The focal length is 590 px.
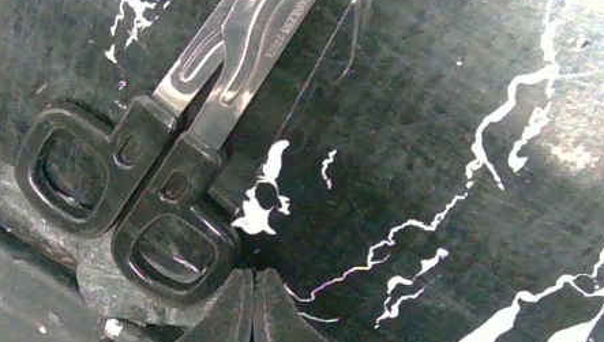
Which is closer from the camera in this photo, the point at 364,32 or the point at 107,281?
the point at 364,32

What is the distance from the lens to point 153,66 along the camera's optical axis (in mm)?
134

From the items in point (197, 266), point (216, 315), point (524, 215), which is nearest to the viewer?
point (216, 315)

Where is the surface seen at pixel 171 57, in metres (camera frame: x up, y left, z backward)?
(0.025, 0.030, -0.132)

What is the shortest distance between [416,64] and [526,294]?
5.9cm

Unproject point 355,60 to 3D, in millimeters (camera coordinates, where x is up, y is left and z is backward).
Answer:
(23, -11, -125)

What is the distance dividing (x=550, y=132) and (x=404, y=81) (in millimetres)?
31

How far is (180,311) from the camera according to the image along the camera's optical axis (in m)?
0.164

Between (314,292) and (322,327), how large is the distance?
0.036ft

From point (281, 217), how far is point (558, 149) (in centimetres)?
6.2

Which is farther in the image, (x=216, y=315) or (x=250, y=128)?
(x=250, y=128)

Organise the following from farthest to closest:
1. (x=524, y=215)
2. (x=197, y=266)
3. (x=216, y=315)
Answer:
(x=197, y=266)
(x=524, y=215)
(x=216, y=315)

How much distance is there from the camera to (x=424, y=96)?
12.5cm

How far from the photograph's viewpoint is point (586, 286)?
5.27 inches

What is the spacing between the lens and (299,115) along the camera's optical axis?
13.2 centimetres

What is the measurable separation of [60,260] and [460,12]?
0.128m

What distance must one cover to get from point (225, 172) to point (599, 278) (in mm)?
87

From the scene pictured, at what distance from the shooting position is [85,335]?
0.576 feet

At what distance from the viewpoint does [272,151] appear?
0.136 m

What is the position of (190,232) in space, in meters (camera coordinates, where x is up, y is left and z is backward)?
(-0.016, 0.029, -0.149)

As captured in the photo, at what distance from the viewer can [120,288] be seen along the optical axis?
165 mm

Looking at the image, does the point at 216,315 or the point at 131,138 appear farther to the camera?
the point at 131,138

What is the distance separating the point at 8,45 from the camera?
0.139 m
